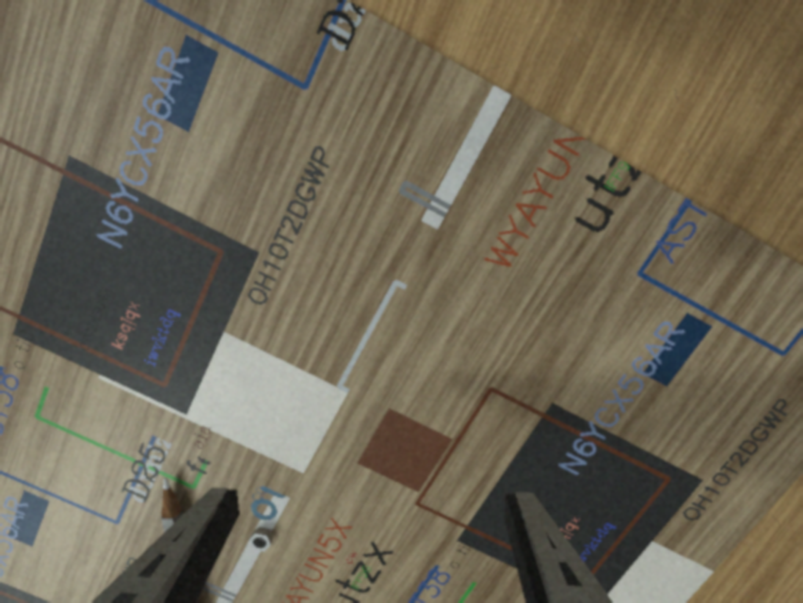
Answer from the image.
Q1. How far left or right should I steer the arm to line up with the nut @ (257, 542)?
A1. left: 2.6in

Q2. left or right of the gripper, the spot at (25, 120)?
A2. left

Q3. side-to-side offset of the spot at (792, 533) from fingertips
A3. right: 7.7in

Q4. which direction should the robot hand go, and how much, to face the spot at (797, 33) straight on
A4. right: 5.9in, up: 4.9in

Q5. Can you tell how far the nut @ (257, 542) is from the camera?
A5. 9.4in

Q6. Along the approach vector, what's the offset from the TCP to the spot at (25, 120)?
A6. 3.9in

